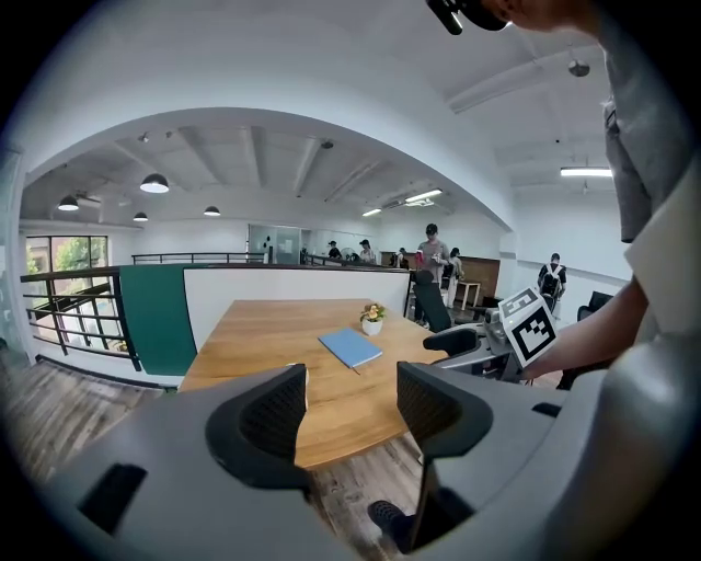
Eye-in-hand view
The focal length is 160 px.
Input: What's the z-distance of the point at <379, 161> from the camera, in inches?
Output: Around 133 inches
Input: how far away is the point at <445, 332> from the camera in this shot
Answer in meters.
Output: Around 0.28 meters
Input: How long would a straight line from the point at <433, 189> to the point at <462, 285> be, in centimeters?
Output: Around 269 centimeters
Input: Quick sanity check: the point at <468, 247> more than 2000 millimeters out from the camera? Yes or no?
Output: Yes
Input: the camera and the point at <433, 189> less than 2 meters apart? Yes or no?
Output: No
